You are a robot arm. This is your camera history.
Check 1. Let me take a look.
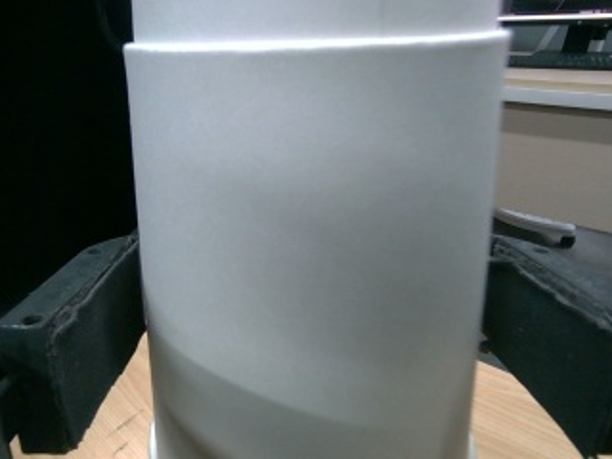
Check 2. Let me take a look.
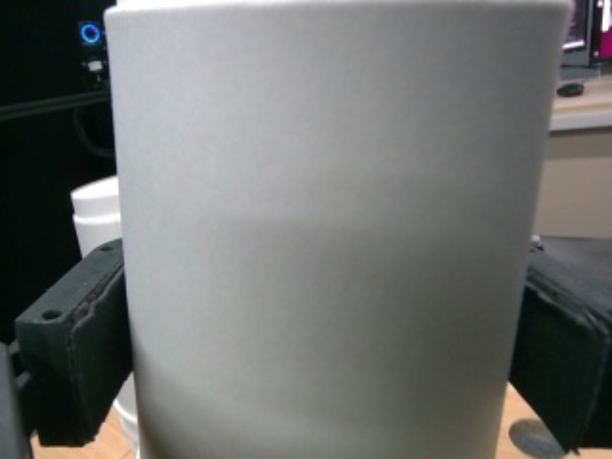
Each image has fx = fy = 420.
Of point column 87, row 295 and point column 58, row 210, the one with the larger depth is point column 58, row 210.
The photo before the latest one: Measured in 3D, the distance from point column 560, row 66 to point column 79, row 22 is 1485 mm.
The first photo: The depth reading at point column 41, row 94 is 1096 mm.
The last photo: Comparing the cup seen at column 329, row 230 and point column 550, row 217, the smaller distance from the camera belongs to the cup seen at column 329, row 230.
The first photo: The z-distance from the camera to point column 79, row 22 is 1106 mm.
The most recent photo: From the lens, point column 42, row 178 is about 1254 mm away.
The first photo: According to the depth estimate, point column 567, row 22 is 1467 mm from the camera.
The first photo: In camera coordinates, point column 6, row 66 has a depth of 1005 mm.
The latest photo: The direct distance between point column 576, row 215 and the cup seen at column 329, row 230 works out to 1560 mm.
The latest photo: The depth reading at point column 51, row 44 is 1214 mm.
